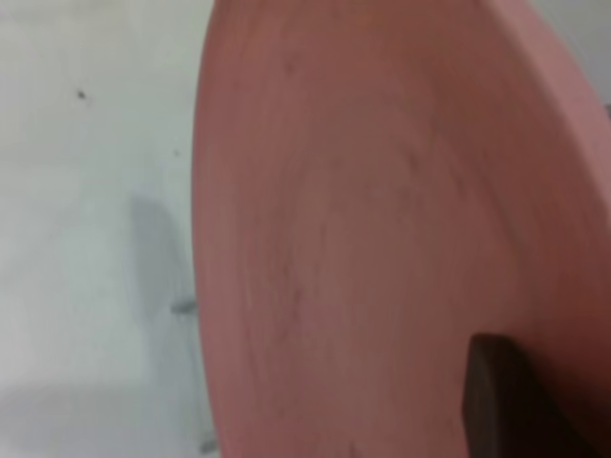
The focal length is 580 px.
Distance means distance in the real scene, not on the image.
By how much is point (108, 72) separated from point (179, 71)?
0.152ft

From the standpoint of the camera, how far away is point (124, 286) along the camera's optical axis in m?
0.349

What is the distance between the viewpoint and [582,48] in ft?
1.949

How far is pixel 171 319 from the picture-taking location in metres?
0.357

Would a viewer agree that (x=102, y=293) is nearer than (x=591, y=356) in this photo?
No

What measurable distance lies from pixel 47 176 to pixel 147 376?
132 millimetres

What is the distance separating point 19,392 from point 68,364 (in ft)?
0.090

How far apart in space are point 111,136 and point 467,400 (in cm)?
30.2

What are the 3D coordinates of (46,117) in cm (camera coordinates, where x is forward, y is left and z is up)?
(35.2, 15.3, 7.0)

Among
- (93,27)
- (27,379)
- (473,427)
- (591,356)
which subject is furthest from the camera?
(93,27)

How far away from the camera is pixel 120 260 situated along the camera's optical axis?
35.2cm

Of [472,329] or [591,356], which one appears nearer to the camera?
[591,356]

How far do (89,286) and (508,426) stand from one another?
0.969 feet

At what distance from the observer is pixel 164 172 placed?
0.376m

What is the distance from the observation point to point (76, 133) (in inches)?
14.09

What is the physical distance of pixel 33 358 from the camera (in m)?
0.321

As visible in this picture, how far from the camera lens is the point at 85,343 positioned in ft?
1.095

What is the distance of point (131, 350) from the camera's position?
0.343 m

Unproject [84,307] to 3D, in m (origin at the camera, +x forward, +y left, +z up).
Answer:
(0.338, 0.125, -0.043)

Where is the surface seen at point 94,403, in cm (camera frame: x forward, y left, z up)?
(32.9, 11.5, -9.5)

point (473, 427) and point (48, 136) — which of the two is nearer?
point (473, 427)

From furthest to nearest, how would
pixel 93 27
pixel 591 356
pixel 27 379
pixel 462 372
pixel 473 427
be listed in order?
1. pixel 93 27
2. pixel 27 379
3. pixel 462 372
4. pixel 473 427
5. pixel 591 356

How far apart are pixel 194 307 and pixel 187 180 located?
0.274 ft
